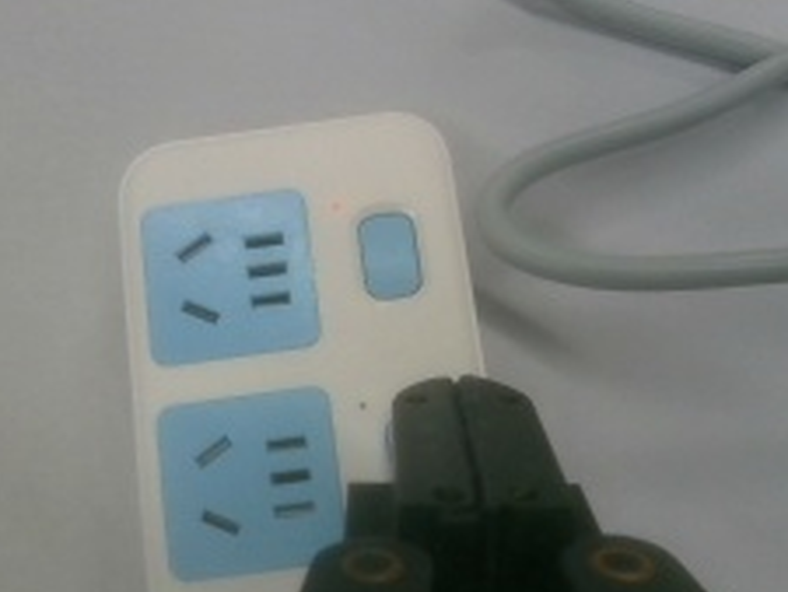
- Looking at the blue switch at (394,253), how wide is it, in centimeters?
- Close to 1.2 cm.
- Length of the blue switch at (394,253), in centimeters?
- around 1.8 cm
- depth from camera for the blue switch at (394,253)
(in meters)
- Approximately 0.155 m.
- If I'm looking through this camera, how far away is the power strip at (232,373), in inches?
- I'd say 5.9 in.
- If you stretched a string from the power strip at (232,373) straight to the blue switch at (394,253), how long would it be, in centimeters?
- Roughly 4.0 cm in a straight line.
